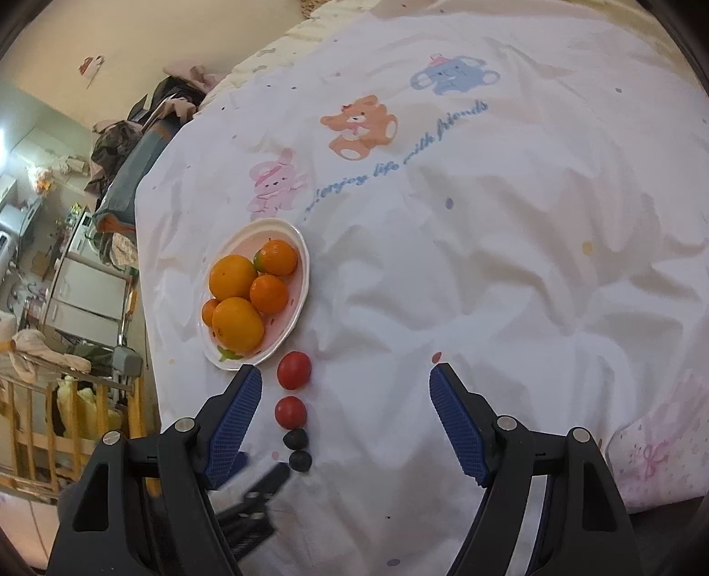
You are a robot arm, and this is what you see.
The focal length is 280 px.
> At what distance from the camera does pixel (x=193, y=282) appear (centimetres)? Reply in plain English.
From the lens, pixel (x=193, y=282) is about 40.6 centimetres away.
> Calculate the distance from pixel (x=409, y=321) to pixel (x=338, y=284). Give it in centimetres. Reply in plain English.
A straight line from pixel (x=409, y=321) to pixel (x=338, y=284) would be 8.2 centimetres long.
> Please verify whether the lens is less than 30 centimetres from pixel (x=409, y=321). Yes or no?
yes
